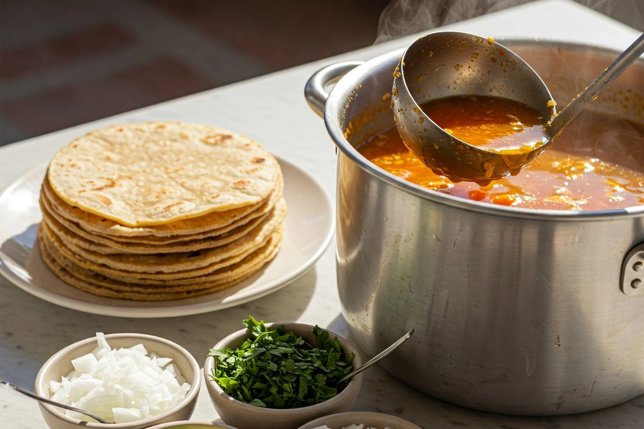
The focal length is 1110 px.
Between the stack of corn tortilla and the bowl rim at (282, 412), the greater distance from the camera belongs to the stack of corn tortilla.
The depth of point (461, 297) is 57 cm.
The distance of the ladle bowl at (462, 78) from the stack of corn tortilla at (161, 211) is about 22 cm.
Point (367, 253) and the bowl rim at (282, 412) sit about 10 cm from each other.
